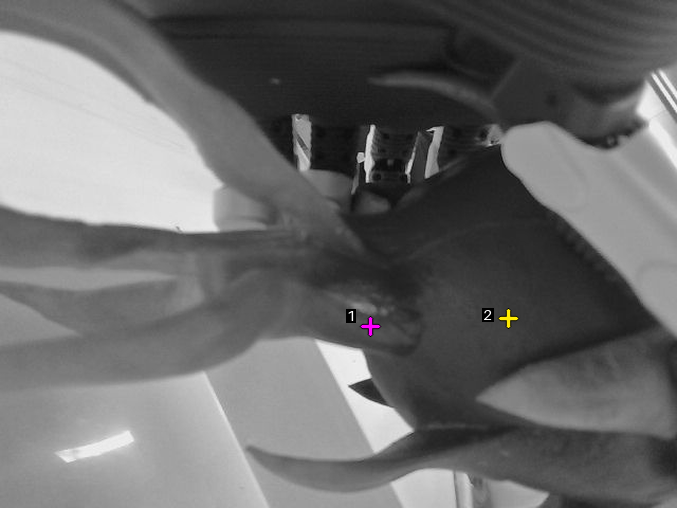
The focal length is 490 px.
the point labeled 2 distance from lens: 9.2 centimeters.
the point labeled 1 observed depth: 9.4 centimeters.
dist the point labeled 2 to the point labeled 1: 2.6 centimeters.
